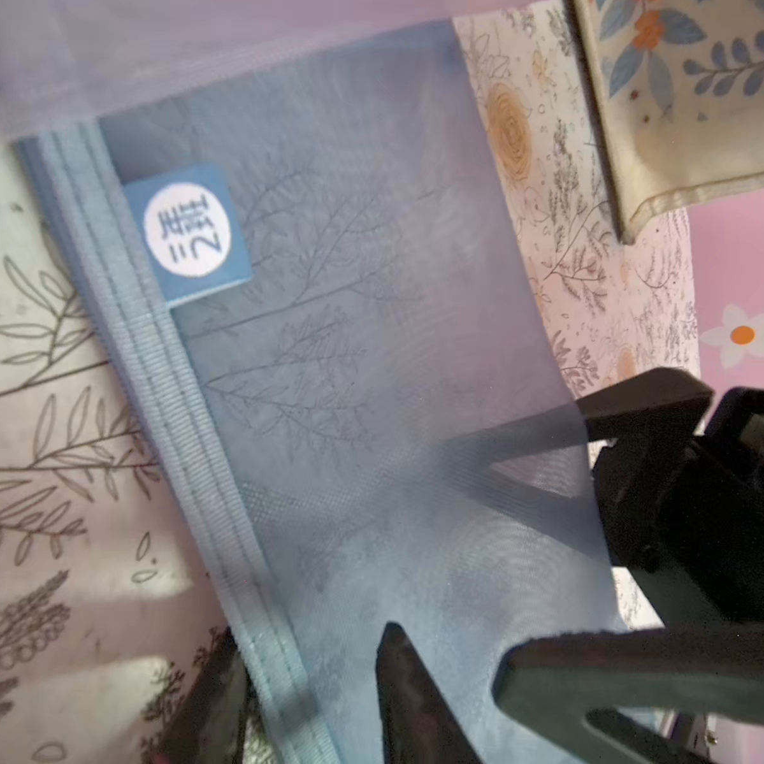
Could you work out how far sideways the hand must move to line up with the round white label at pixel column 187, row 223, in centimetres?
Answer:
left by 2.6
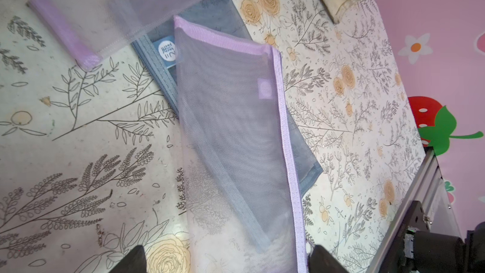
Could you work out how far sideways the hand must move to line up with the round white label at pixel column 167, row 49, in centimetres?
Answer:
left by 5.4
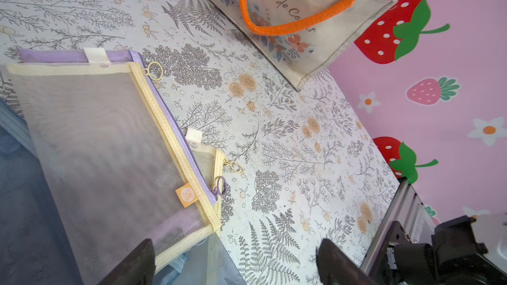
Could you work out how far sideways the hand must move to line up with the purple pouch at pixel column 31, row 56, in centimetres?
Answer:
left by 22.1
